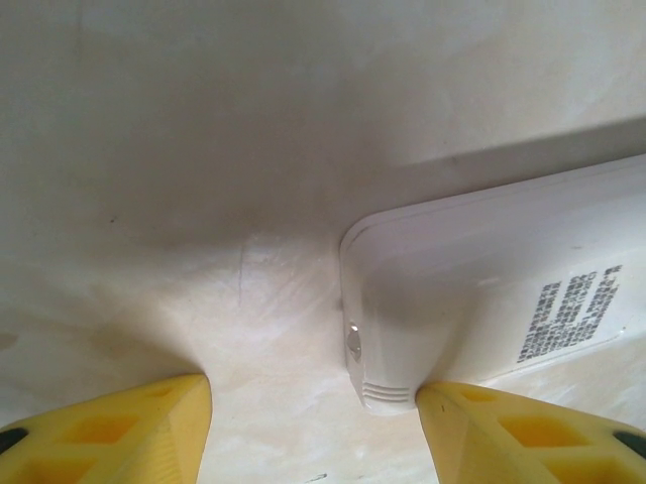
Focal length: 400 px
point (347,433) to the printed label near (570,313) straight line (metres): 0.07
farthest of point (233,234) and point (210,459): point (210,459)
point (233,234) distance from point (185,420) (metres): 0.04
